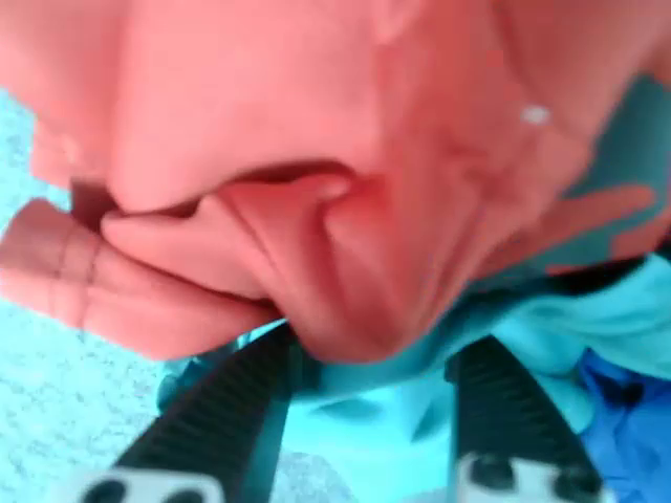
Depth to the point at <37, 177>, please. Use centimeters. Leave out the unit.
15.3
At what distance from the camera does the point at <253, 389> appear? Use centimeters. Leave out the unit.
10.1
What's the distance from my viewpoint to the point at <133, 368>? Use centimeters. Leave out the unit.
19.0
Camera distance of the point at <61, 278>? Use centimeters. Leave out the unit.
10.6
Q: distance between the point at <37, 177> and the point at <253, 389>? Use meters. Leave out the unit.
0.108
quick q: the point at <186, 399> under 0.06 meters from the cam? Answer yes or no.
No
